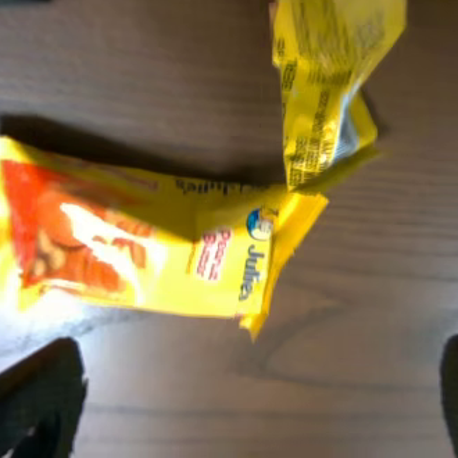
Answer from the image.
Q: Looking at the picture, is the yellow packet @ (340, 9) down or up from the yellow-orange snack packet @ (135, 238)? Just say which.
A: up
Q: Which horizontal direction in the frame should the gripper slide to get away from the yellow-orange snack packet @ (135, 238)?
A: right
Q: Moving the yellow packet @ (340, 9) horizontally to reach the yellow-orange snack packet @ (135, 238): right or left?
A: left
